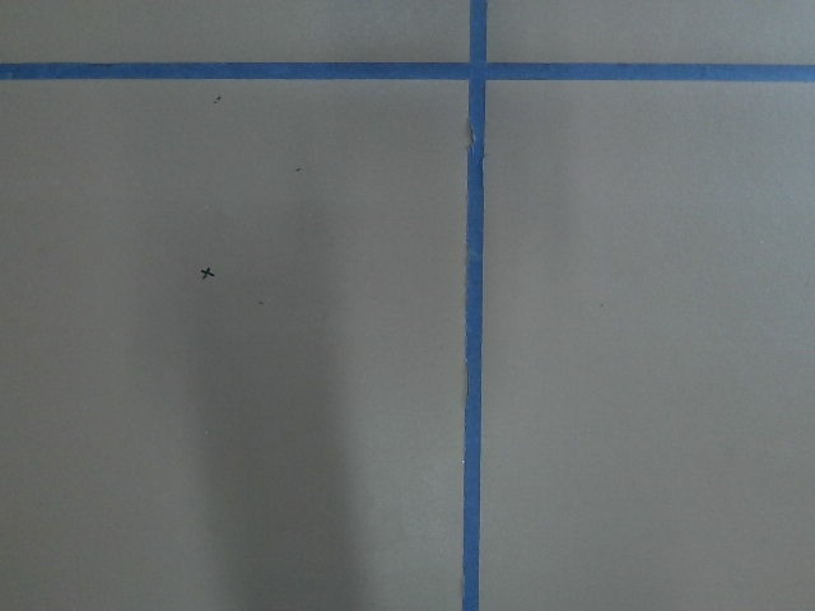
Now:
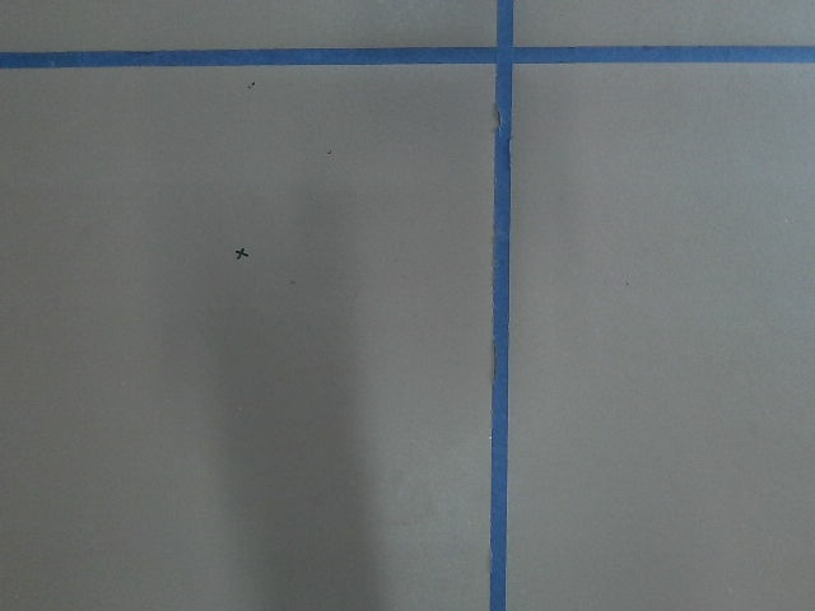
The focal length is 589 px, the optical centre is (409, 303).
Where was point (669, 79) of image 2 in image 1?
[644, 97]
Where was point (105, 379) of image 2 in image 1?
[66, 402]
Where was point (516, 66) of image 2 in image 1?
[489, 83]
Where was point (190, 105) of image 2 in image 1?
[153, 119]
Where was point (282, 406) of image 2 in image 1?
[249, 429]
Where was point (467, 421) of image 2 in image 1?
[440, 444]
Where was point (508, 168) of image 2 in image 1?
[481, 187]
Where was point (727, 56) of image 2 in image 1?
[703, 74]
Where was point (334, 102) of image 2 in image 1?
[302, 118]
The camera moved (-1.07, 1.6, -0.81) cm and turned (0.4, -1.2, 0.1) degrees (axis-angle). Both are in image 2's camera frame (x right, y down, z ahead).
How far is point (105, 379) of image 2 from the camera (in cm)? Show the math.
Same point in image 1: (66, 402)
Lens distortion: small
Without the rotation = (66, 402) rotated by (-0.4, 1.2, -0.1) degrees = (82, 406)
Parallax in y = 406 − 379 = 27 px
Pixels from centre = 406 − 303 = 103 px
Depth = (focal length × move down − pixels from centre × move ahead) ÷ parallax = (589 × 1.6 − 103 × (-0.81)) ÷ 27 = (942.4 − (-83.43)) ÷ 27 = 1025.83 ÷ 27 = 38.0 cm
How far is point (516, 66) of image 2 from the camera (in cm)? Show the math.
Same point in image 1: (489, 83)
Lens distortion: small
Without the rotation = (489, 83) rotated by (-0.4, 1.2, -0.1) degrees = (501, 87)
Parallax in y = 87 − 66 = 21 px
Pixels from centre = 87 − 303 = -216 px
Depth = (focal length × move down − pixels from centre × move ahead) ÷ parallax = (589 × 1.6 − (-216) × (-0.81)) ÷ 21 = (942.4 − 174.96) ÷ 21 = 767.44 ÷ 21 = 36.5 cm
